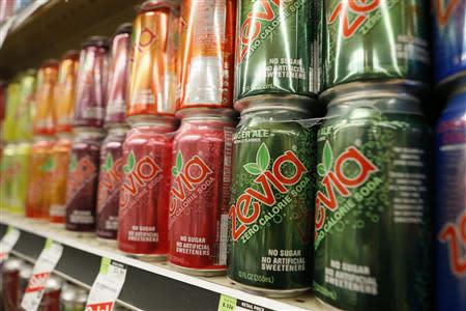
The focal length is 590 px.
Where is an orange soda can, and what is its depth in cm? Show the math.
Location: (59, 178)
Edge pixels: (56, 223), (63, 133)
Span in pixels = sqrt((63 - 56)**2 + (223 - 133)**2) = 90 px
Real span ~ 10.6 cm
Distance from the camera = focal length * real span / span in pixels = 590 * 10.6 / 90 = 69.5 cm
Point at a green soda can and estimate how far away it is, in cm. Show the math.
Location: (271, 199)
Edge pixels: (269, 294), (275, 100)
Span in pixels = sqrt((275 - 269)**2 + (294 - 100)**2) = 194 px
Real span ~ 13.7 cm
Distance from the camera = focal length * real span / span in pixels = 590 * 13.7 / 194 = 41.7 cm
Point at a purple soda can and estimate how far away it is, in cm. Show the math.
Location: (110, 184)
Edge pixels: (105, 241), (115, 126)
Span in pixels = sqrt((115 - 105)**2 + (241 - 126)**2) = 115 px
Real span ~ 11.5 cm
Distance from the camera = focal length * real span / span in pixels = 590 * 11.5 / 115 = 59.0 cm
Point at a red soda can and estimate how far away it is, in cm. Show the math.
Location: (200, 192)
Edge pixels: (196, 273), (206, 109)
Span in pixels = sqrt((206 - 196)**2 + (273 - 109)**2) = 164 px
Real span ~ 13.0 cm
Distance from the camera = focal length * real span / span in pixels = 590 * 13.0 / 164 = 46.8 cm
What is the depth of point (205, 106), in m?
0.471
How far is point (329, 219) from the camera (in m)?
0.380
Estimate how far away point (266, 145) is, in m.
0.412
